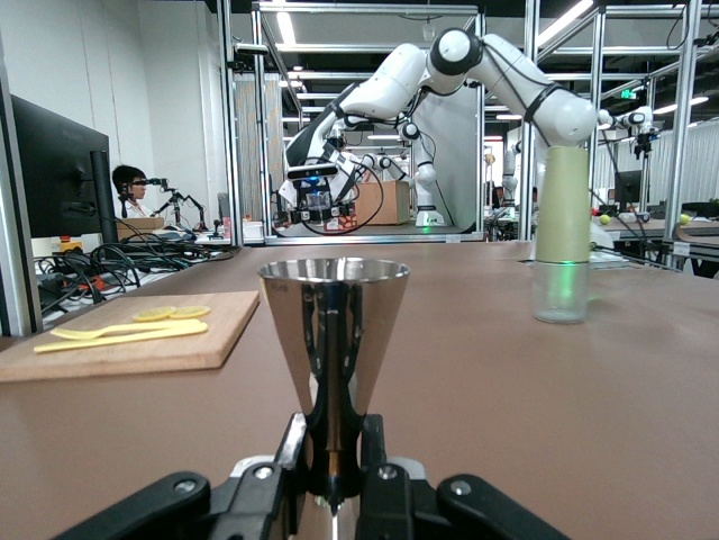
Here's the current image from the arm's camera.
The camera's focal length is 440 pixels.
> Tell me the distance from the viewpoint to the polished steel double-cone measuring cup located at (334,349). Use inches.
about 4.5 in
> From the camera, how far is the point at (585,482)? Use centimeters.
about 25.4 cm
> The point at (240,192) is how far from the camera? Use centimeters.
about 174.1 cm
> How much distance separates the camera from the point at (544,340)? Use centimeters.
about 52.0 cm
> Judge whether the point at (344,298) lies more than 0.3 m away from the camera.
no
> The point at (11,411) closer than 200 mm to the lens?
no
